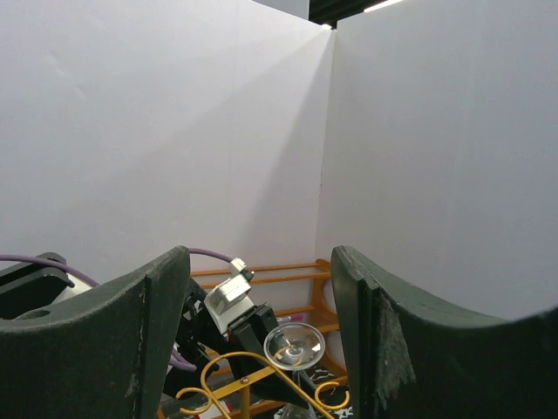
(1) So which is further, the surface at [352, 320] or the surface at [257, 124]?
1) the surface at [352, 320]
2) the surface at [257, 124]
Solution: 2
(2) Please tell me the depth of the surface at [313, 401] as seen from the camera.
1) 0.395 m
2) 0.665 m
3) 1.117 m
Solution: 1
(3) Give the depth of the surface at [214, 273] relative to the camera.
1) 0.830 m
2) 0.397 m
Solution: 1
(4) Checking: how far is the surface at [214, 273] from the surface at [352, 320]?
1) 0.350 m
2) 0.164 m
3) 0.747 m
Solution: 3
